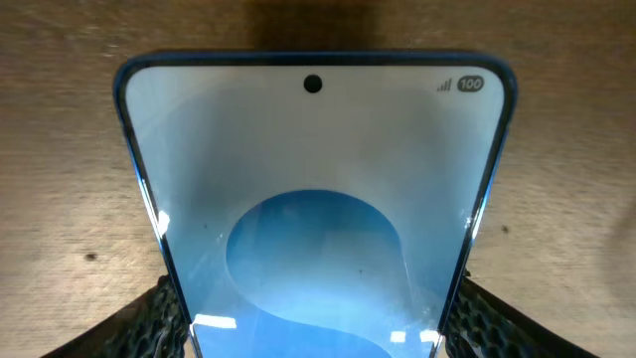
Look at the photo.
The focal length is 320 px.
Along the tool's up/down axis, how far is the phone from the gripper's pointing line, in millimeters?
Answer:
46 up
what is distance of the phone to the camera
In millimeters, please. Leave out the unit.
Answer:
70
